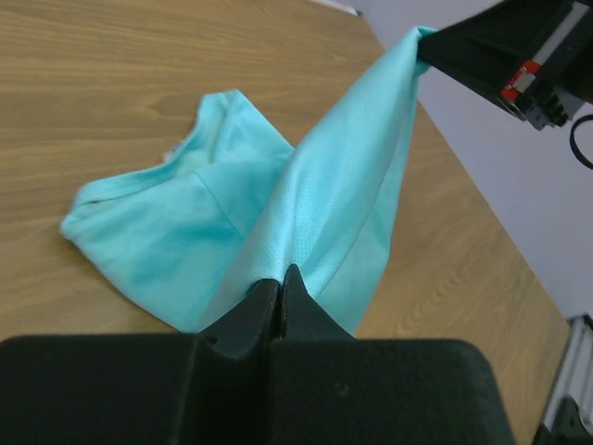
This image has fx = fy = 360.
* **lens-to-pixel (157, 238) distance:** 24.6 cm.
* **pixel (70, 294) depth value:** 21.2 cm.
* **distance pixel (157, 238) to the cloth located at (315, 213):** 13.4 cm.
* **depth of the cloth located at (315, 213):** 16.2 cm.
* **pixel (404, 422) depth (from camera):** 2.8 cm.
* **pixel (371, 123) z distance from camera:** 20.5 cm.
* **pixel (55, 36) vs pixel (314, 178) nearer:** Pixel (314, 178).
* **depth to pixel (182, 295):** 24.1 cm.
